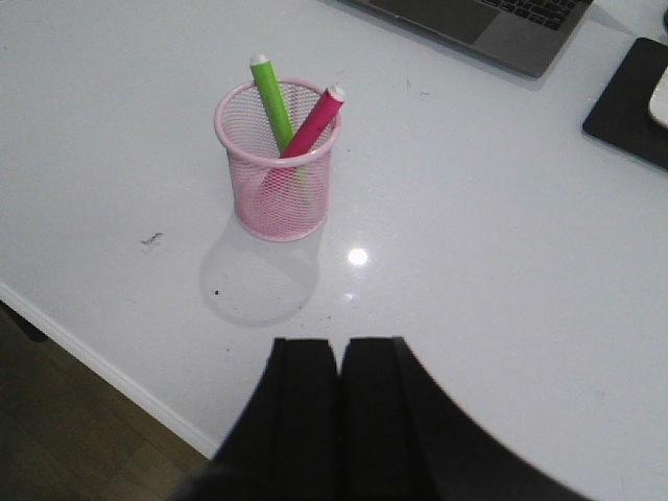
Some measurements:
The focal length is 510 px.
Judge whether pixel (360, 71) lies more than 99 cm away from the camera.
nope
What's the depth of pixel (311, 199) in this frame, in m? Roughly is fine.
I'd estimate 0.39 m.
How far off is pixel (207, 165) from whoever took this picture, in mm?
It's about 467 mm away.
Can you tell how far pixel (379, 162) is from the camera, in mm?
Roughly 478 mm.
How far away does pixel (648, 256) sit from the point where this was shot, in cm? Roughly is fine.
Somewhere near 43 cm.
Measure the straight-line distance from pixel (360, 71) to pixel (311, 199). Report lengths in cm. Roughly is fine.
Looks like 22 cm.
